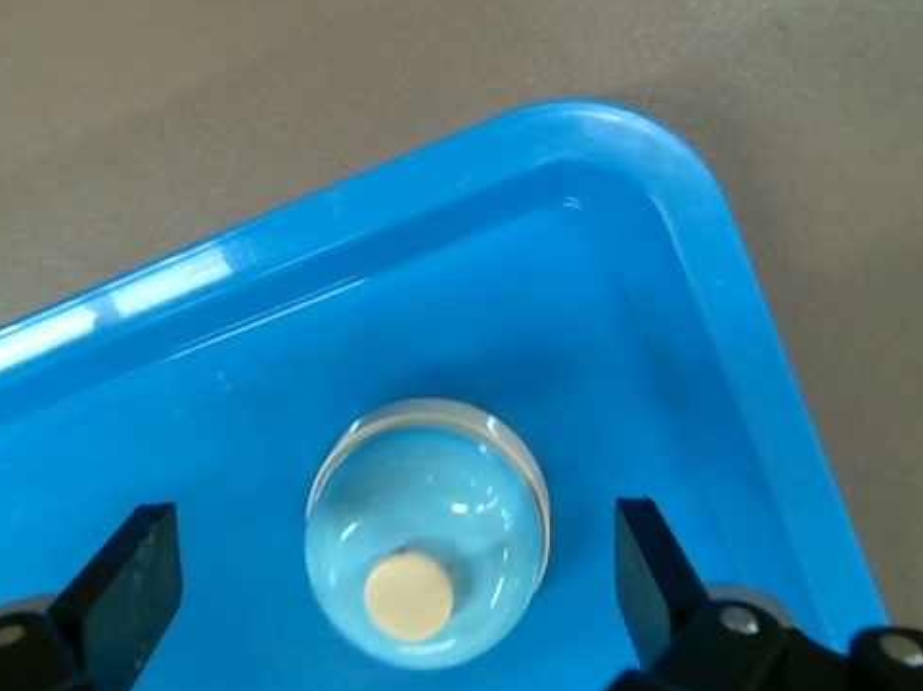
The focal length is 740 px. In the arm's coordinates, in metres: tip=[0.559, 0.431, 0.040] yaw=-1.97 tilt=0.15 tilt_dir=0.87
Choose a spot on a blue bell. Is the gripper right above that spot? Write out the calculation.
Blue bell: at (424, 533)
Going straight down, the gripper lands at: (398, 508)
Gap right in the picture ~ 0.005 m
Gap up in the picture ~ -0.005 m
Picture right, in the arm's axes = (cos(yaw), sin(yaw)) = (cos(-1.97), sin(-1.97)) = (-0.389, -0.921)
Picture up, in the arm's axes = (-sin(yaw), cos(yaw)) = (0.921, -0.389)
Move = gap right * picture right + gap up * picture up = 0.005 * (-0.389, -0.921) + (-0.005) * (0.921, -0.389) = (-0.007, -0.003) m
Target = tip + move = (0.559, 0.431) + (-0.007, -0.003) = (0.552, 0.428) m
Distance to move = sqrt((-0.007)**2 + (-0.003)**2) = 0.008 m
Lined up (within 0.02 m)? 0.008 < 0.02, so yes
